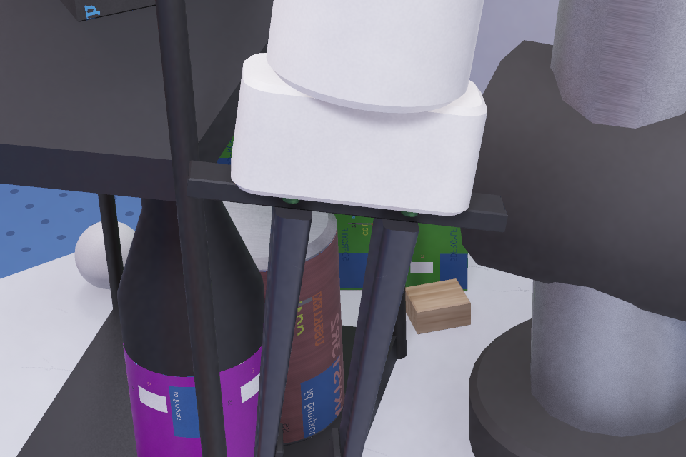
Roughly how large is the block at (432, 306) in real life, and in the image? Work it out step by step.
Real span: about 3.6 cm
Endpoints: (406, 311), (468, 300)
Span in pixels = sqrt((468 - 406)^2 + (311 - 300)^2) = 63 px
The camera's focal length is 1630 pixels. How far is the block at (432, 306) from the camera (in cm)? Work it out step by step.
Depth = focal length * real span / span in pixels = 1630 * 3.6 / 63 = 93.1 cm
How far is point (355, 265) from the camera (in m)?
0.929
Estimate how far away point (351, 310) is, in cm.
92.1
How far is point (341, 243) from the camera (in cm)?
92.2
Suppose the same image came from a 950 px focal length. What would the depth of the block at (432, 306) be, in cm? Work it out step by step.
Depth = focal length * real span / span in pixels = 950 * 3.6 / 63 = 54.3 cm
